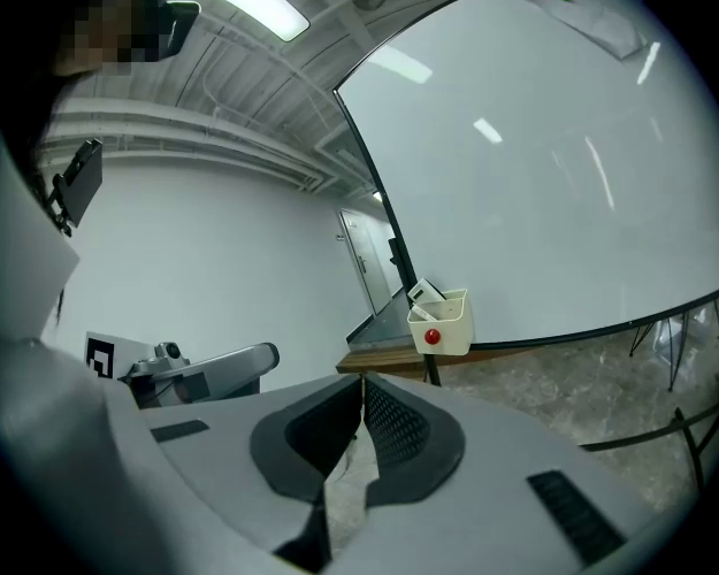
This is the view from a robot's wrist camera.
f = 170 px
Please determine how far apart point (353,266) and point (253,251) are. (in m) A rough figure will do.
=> 1.7 metres
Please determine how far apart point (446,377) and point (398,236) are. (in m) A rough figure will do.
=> 1.6 metres
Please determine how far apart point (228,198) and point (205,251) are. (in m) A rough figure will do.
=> 0.7 metres
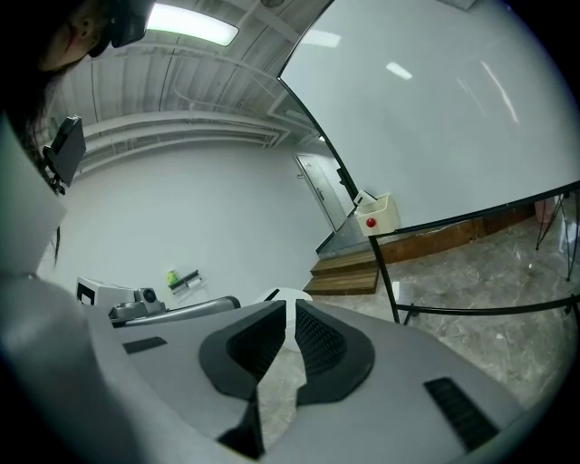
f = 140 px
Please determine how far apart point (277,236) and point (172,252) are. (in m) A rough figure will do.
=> 1.4 metres
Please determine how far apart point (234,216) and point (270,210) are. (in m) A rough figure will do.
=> 0.6 metres
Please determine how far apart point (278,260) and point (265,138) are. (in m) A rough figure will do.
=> 2.3 metres
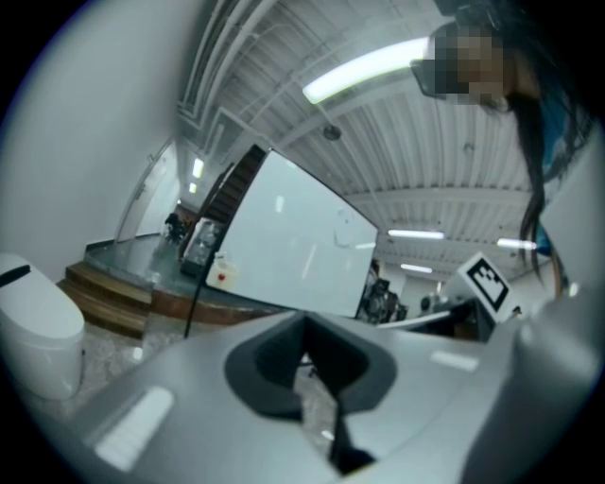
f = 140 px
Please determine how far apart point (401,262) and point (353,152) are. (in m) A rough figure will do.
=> 3.7 metres
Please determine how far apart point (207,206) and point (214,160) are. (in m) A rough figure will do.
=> 1.1 metres
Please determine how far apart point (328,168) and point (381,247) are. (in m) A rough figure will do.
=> 2.9 metres
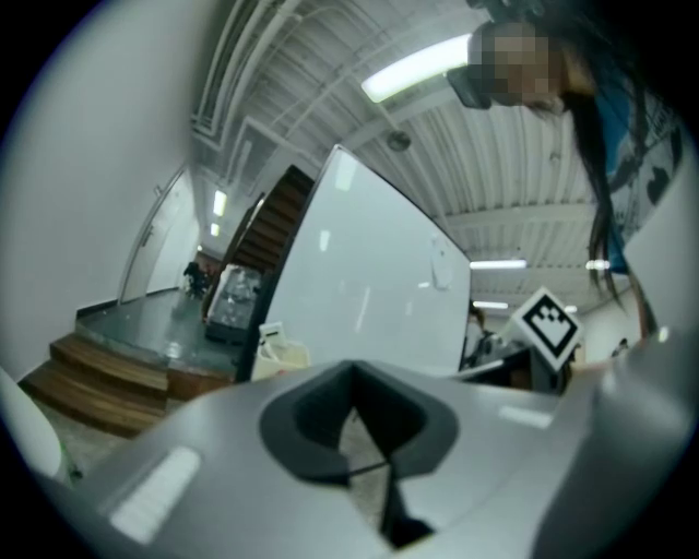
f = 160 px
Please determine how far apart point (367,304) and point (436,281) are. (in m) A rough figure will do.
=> 0.5 metres
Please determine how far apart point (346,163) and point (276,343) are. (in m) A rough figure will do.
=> 0.7 metres
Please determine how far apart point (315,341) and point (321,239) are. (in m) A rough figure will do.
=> 0.3 metres
